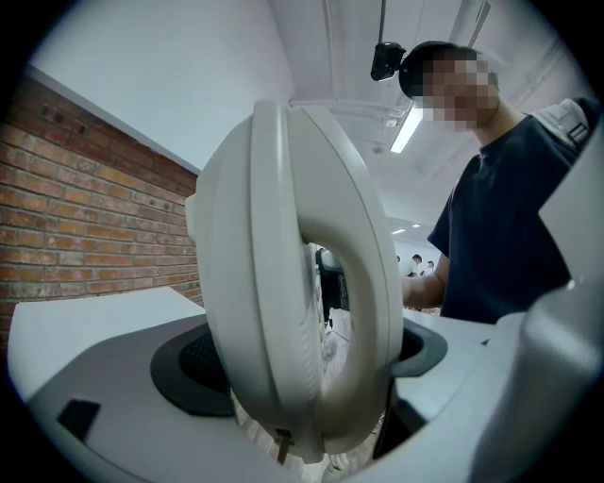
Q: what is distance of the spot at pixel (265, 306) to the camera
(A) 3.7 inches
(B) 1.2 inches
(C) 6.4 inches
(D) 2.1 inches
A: D
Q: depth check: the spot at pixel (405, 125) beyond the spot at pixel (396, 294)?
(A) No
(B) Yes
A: B
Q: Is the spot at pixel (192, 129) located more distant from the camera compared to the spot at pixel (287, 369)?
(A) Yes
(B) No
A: A
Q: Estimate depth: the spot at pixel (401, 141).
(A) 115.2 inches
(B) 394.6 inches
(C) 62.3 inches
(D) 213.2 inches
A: C
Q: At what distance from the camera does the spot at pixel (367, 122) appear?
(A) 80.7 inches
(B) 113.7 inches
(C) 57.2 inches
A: C
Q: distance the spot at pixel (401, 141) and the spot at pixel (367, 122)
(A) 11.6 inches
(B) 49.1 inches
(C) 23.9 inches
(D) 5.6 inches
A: C
